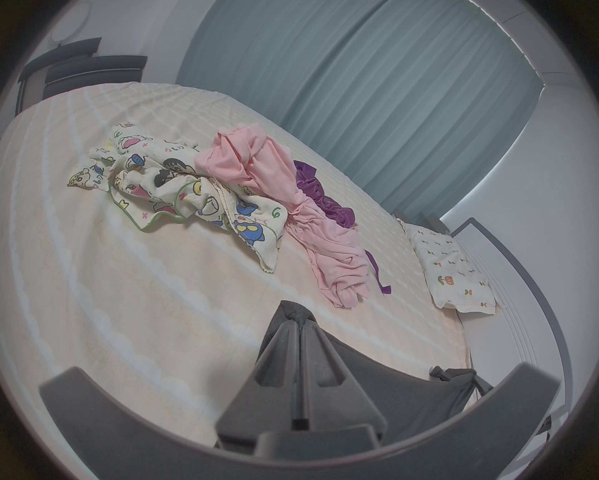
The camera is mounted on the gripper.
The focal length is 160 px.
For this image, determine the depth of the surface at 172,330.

The surface at 172,330 sits about 11.1 centimetres away.

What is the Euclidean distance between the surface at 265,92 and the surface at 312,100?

They're about 40.1 centimetres apart.

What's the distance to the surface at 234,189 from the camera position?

Estimated at 20.4 centimetres.

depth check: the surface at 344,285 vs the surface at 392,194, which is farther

the surface at 392,194

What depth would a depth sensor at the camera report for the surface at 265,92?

Approximately 103.2 centimetres.

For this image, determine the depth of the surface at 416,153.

It's roughly 102.0 centimetres from the lens.

